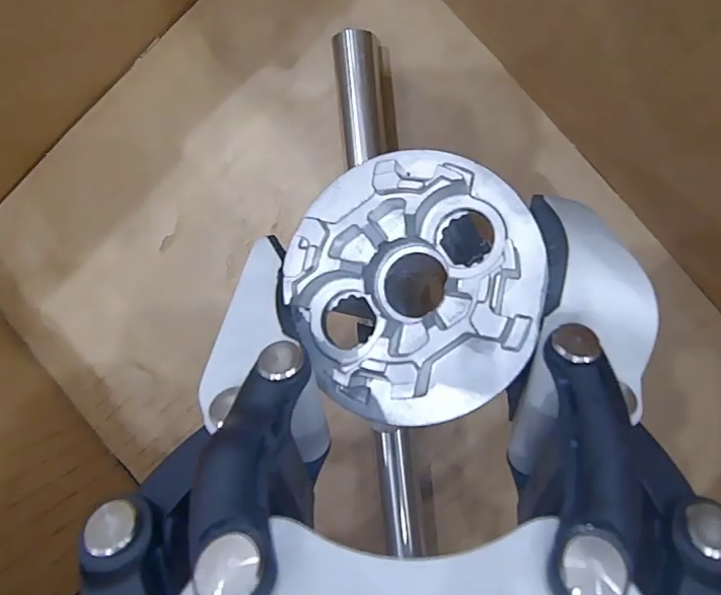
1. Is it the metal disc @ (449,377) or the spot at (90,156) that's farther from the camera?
the spot at (90,156)
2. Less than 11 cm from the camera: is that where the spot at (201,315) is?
no
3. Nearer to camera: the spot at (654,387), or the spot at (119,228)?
the spot at (654,387)
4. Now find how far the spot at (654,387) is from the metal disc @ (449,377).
~11.6 cm
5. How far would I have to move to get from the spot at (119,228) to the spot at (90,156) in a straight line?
~3.1 cm
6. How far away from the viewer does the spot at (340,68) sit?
~16.5 cm
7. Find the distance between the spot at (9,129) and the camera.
~18.5 cm
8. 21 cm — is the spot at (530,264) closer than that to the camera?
yes
